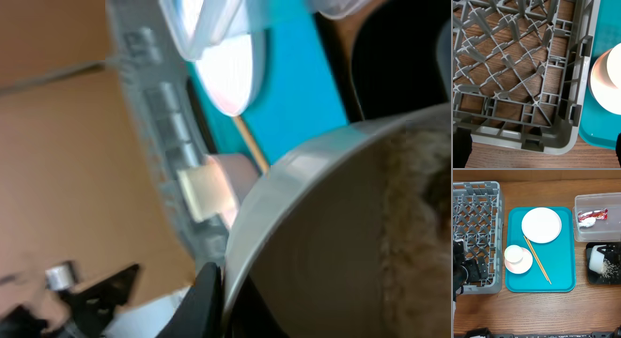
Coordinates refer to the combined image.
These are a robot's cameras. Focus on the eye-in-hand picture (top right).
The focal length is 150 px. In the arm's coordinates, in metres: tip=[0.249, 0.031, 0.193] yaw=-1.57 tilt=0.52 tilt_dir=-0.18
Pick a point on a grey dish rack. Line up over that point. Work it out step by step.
Grey dish rack: at (511, 70)
Going straight down, the gripper lands at: (533, 107)
Offset right in the image ≈ -0.042 m
Offset up in the image ≈ 0.070 m
Image right, in the arm's axes = (cos(yaw), sin(yaw)) = (cos(-1.57), sin(-1.57)) = (0.001, -1.000)
Image up, in the arm's axes = (-sin(yaw), cos(yaw)) = (1.000, 0.001)
Move = offset right × image right + offset up × image up = -0.042 × (0.001, -1.000) + 0.070 × (1.000, 0.001) = (0.070, 0.042) m
New position = tip + move = (0.249, 0.031) + (0.070, 0.042) = (0.319, 0.073) m
Distance to move = √(0.070² + 0.042²) = 0.082 m
Lined up to begin with (within 0.02 m)? 0.082 ≥ 0.02, so no
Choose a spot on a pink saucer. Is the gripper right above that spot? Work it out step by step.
Pink saucer: at (618, 105)
Going straight down, the gripper lands at: (533, 107)
Offset right in the image ≈ 0.152 m
Offset up in the image ≈ 0.007 m
Image right, in the arm's axes = (cos(yaw), sin(yaw)) = (cos(-1.57), sin(-1.57)) = (0.001, -1.000)
Image up, in the arm's axes = (-sin(yaw), cos(yaw)) = (1.000, 0.001)
Move = offset right × image right + offset up × image up = 0.152 × (0.001, -1.000) + 0.007 × (1.000, 0.001) = (0.007, -0.152) m
New position = tip + move = (0.249, 0.031) + (0.007, -0.152) = (0.256, -0.121) m
Distance to move = √(0.007² + (-0.152)²) = 0.152 m
Lined up (within 0.02 m)? 0.152 ≥ 0.02, so no
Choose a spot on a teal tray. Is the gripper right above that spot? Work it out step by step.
Teal tray: at (609, 28)
Going straight down, the gripper lands at: (533, 107)
Offset right in the image ≈ 0.156 m
Offset up in the image ≈ 0.163 m
Image right, in the arm's axes = (cos(yaw), sin(yaw)) = (cos(-1.57), sin(-1.57)) = (0.001, -1.000)
Image up, in the arm's axes = (-sin(yaw), cos(yaw)) = (1.000, 0.001)
Move = offset right × image right + offset up × image up = 0.156 × (0.001, -1.000) + 0.163 × (1.000, 0.001) = (0.163, -0.156) m
New position = tip + move = (0.249, 0.031) + (0.163, -0.156) = (0.412, -0.125) m
Distance to move = √(0.163² + (-0.156)²) = 0.226 m
Lined up (within 0.02 m)? 0.226 ≥ 0.02, so no
